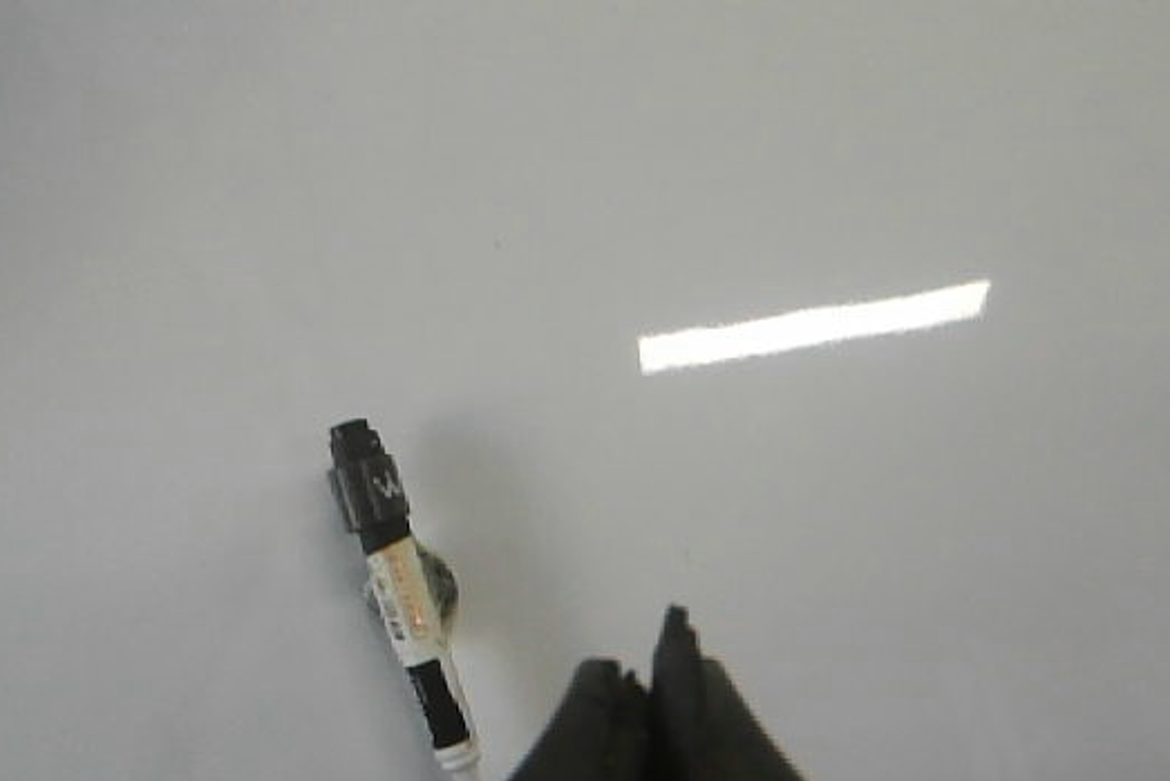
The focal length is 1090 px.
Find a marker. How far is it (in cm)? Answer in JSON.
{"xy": [368, 486], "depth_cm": 35.2}
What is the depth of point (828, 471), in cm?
39.0
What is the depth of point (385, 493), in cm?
35.5
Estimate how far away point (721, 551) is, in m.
0.389
